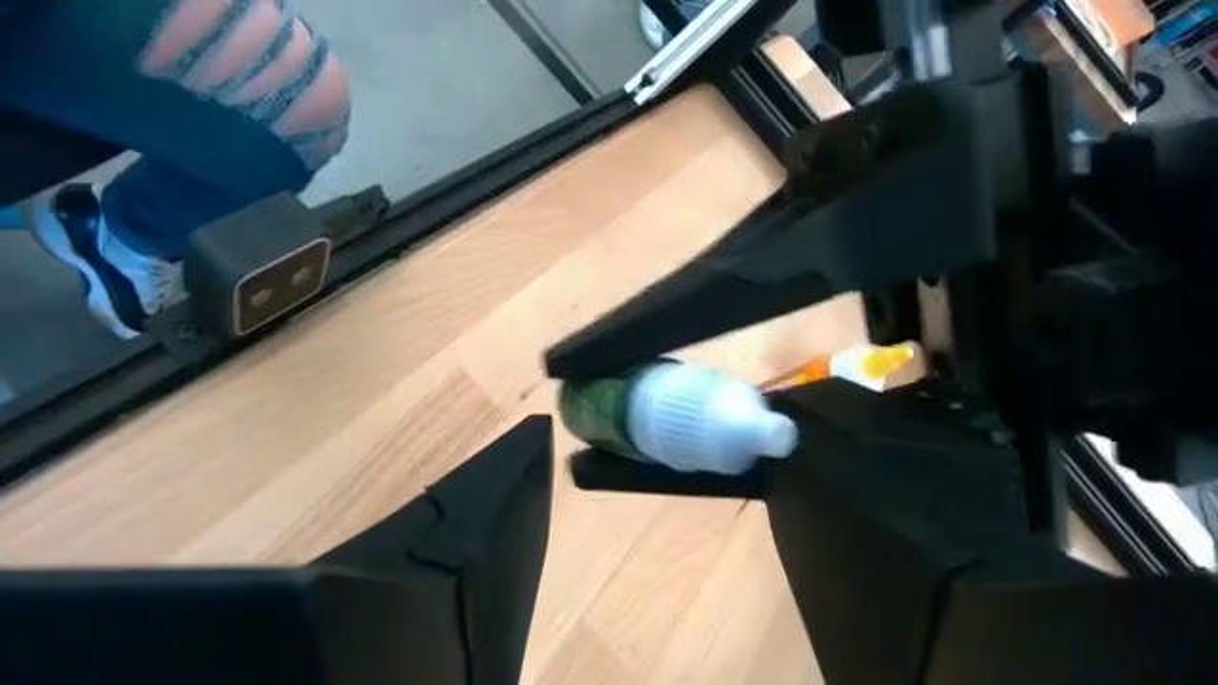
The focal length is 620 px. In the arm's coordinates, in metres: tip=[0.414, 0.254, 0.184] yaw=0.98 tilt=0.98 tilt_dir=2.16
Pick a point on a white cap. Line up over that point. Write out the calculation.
White cap: pixel (720, 423)
Where the gripper would land: (665, 444)
Error right in the image: about -0.003 m
Error up in the image: about -0.003 m
Image right, in the arm's axes = (cos(yaw), sin(yaw)) = (cos(0.98), sin(0.98)) = (0.557, 0.830)
Image up, in the arm's axes = (-sin(yaw), cos(yaw)) = (-0.830, 0.557)
Move = error right * image right + error up * image up = -0.003 * (0.557, 0.830) + (-0.003) * (-0.830, 0.557) = (0.001, -0.004) m
Target = tip + move = (0.414, 0.254) + (0.001, -0.004) = (0.415, 0.250) m
Length of the move = sqrt(0.001^2 + (-0.004)^2) = 0.004 m
Lined up already (within 0.02 m)? 0.004 < 0.02, so yes
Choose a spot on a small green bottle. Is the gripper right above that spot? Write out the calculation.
Small green bottle: pixel (600, 404)
Where the gripper would land: (665, 444)
Error right in the image: about -0.012 m
Error up in the image: about 0.006 m
Image right, in the arm's axes = (cos(yaw), sin(yaw)) = (cos(0.98), sin(0.98)) = (0.557, 0.830)
Image up, in the arm's axes = (-sin(yaw), cos(yaw)) = (-0.830, 0.557)
Move = error right * image right + error up * image up = -0.012 * (0.557, 0.830) + 0.006 * (-0.830, 0.557) = (-0.012, -0.007) m
Target = tip + move = (0.414, 0.254) + (-0.012, -0.007) = (0.402, 0.247) m
Length of the move = sqrt((-0.012)^2 + (-0.007)^2) = 0.014 m
Lined up (within 0.02 m)? 0.014 < 0.02, so yes
